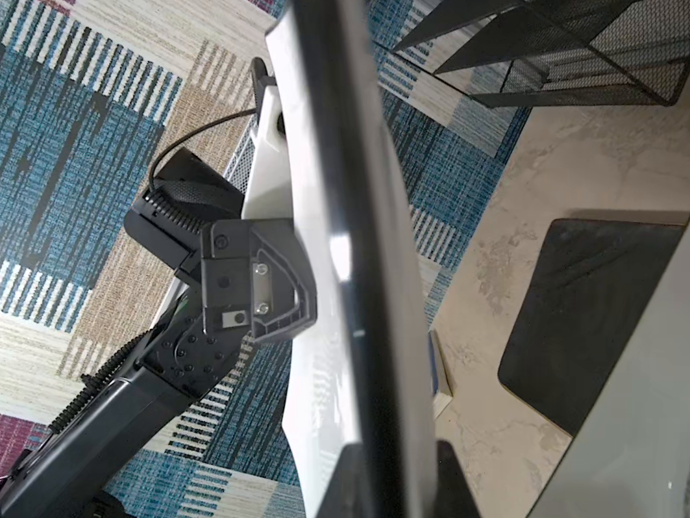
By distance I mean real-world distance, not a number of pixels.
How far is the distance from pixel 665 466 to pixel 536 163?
543mm

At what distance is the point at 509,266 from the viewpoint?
603mm

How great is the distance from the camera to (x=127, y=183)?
2.241 ft

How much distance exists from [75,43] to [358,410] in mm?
726

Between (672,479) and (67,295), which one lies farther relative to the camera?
(67,295)

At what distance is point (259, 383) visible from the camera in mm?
803

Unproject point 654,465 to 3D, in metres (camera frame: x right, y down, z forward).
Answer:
(0.116, 0.072, 0.157)

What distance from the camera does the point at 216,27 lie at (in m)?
0.648

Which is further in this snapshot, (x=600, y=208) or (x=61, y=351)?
(x=61, y=351)

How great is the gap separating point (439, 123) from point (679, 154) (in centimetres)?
39.8

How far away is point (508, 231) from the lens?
24.81 inches

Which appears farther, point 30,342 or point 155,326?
point 30,342

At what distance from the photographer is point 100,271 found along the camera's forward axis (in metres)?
0.708

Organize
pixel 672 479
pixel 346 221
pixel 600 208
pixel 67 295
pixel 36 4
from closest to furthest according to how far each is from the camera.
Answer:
pixel 346 221 < pixel 672 479 < pixel 600 208 < pixel 36 4 < pixel 67 295

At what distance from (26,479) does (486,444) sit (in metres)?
0.439

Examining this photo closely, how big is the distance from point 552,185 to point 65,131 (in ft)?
2.238

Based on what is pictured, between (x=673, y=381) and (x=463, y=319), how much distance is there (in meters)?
0.518

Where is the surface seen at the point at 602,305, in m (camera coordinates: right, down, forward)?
(0.258, 0.043, 0.415)

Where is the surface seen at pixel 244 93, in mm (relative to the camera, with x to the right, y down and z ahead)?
(-150, -239, 678)

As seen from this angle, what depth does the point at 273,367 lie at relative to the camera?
2.626 ft

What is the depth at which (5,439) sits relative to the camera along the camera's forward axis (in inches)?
29.46

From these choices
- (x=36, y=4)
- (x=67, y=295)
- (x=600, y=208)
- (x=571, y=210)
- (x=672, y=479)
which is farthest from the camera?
(x=67, y=295)

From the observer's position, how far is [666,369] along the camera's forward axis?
15.4cm
